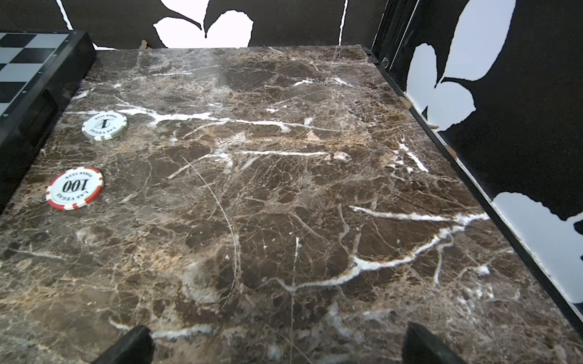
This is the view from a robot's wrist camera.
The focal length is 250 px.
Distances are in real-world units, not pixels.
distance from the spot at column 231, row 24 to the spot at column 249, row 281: 0.342 m
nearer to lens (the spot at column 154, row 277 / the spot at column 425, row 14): the spot at column 154, row 277
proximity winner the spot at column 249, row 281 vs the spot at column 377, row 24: the spot at column 249, row 281
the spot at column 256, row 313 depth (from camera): 0.149 m
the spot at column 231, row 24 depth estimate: 0.359 m
